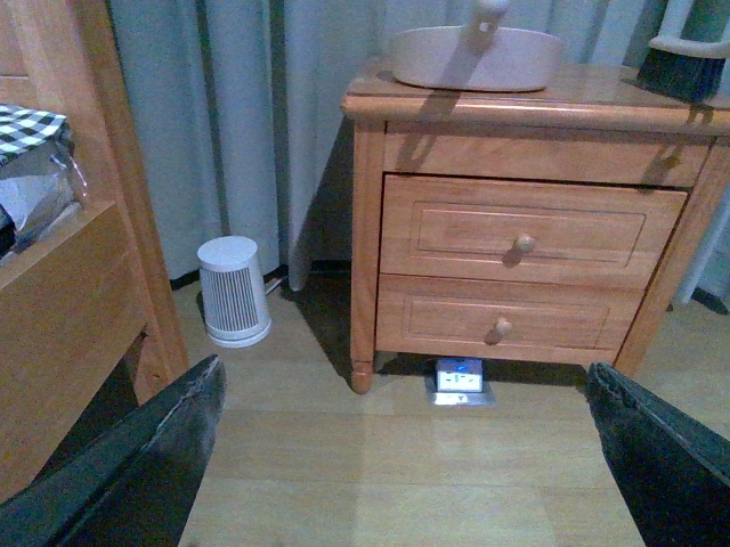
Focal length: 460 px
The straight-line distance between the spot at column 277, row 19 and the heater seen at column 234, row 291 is 491 millimeters.
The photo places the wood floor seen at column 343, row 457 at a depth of 699 millimeters.
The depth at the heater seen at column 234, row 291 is 855 millimeters.
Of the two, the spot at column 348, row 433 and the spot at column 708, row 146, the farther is the spot at column 348, row 433.
